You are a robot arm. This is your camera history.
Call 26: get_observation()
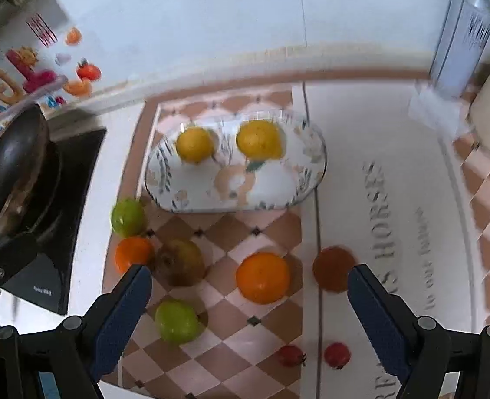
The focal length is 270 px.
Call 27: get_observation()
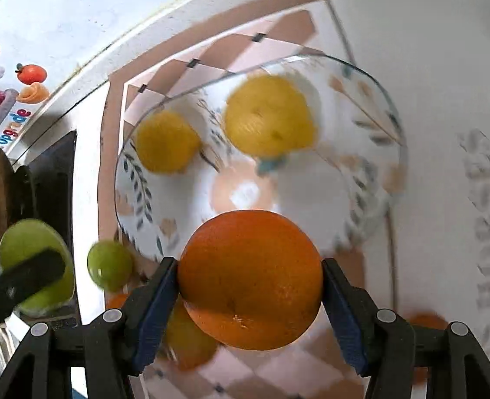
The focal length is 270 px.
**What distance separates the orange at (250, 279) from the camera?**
9.3 centimeters.

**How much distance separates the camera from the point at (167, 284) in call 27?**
9.8 centimeters.

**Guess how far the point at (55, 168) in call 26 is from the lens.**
43.8 centimeters.

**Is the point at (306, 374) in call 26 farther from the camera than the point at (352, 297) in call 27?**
Yes.

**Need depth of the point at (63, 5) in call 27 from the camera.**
20.4 centimeters.

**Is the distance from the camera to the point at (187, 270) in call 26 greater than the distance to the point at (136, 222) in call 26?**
No.

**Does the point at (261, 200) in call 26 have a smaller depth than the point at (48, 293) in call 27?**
No.

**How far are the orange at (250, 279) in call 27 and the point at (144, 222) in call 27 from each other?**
20.7 centimeters.

